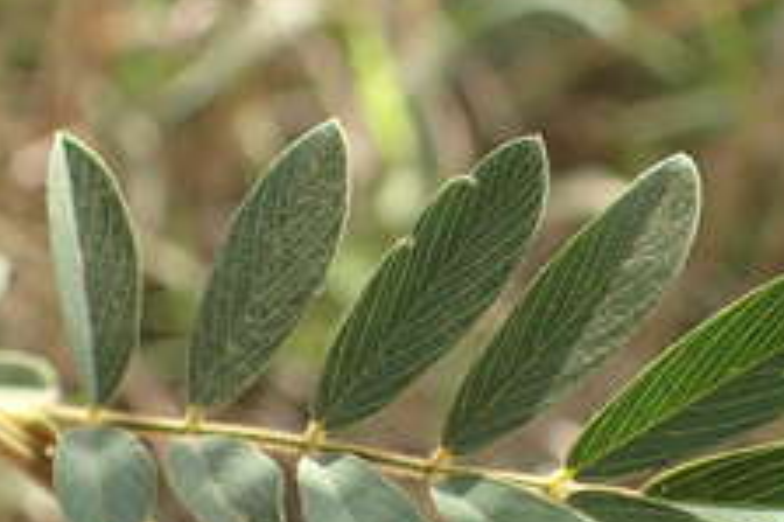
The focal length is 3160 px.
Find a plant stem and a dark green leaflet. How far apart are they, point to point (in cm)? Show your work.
Plant stem: at (36, 464), depth: about 17.3 cm
Dark green leaflet: at (435, 282), depth: about 16.9 cm
Difference across the image: about 2.4 cm
Depth difference = 17.3 - 16.9 = 0.4 cm
Total distance = sqrt(difference across the image^2 + depth difference^2) = sqrt(2.4^2 + 0.4^2) = 2.4 cm
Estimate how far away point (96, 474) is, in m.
0.17
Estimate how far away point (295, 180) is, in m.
0.17
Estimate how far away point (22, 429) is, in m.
0.17
